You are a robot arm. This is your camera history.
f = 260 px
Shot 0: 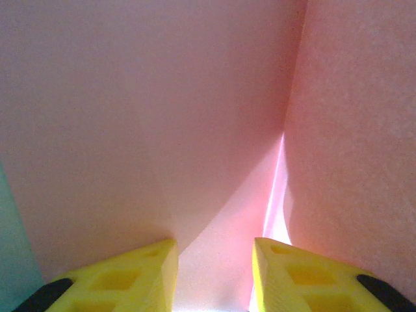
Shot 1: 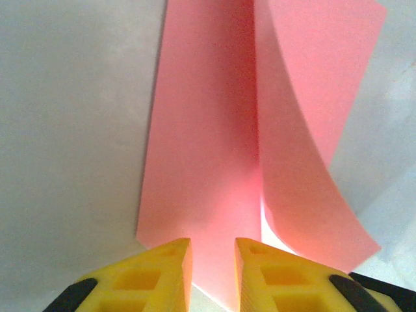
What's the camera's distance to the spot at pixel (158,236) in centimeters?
9.5 centimeters.
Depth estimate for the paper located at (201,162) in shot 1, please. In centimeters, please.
9.3 centimeters.
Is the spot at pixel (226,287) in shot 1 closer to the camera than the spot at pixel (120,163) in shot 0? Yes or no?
No.
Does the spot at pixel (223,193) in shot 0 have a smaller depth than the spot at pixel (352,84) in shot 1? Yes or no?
Yes.
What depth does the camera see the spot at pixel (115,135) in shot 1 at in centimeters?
7.5 centimeters.
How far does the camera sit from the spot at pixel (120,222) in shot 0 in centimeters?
7.2 centimeters.
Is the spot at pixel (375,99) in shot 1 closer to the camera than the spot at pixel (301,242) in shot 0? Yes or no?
No.
